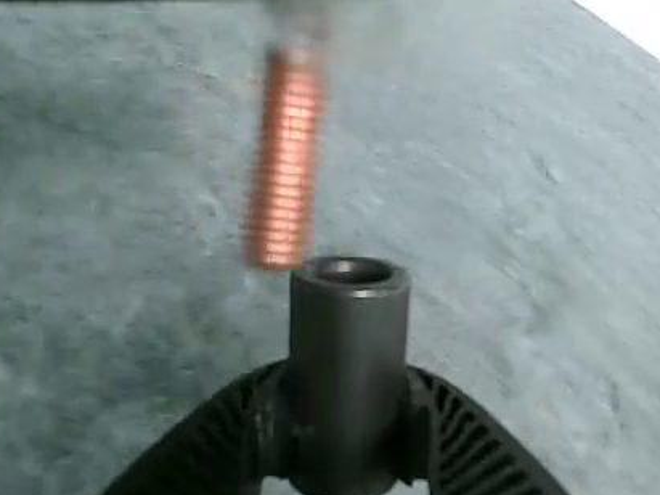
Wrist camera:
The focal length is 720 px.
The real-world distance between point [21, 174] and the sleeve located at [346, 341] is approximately 155 mm.
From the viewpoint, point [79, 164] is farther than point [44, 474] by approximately 61 mm.
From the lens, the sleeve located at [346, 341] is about 112 mm away.
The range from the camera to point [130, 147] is 249 mm.
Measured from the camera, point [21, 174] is 229 mm away.
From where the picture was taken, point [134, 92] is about 266 mm away.
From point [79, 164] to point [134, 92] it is 42 mm.
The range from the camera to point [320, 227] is 254 mm.
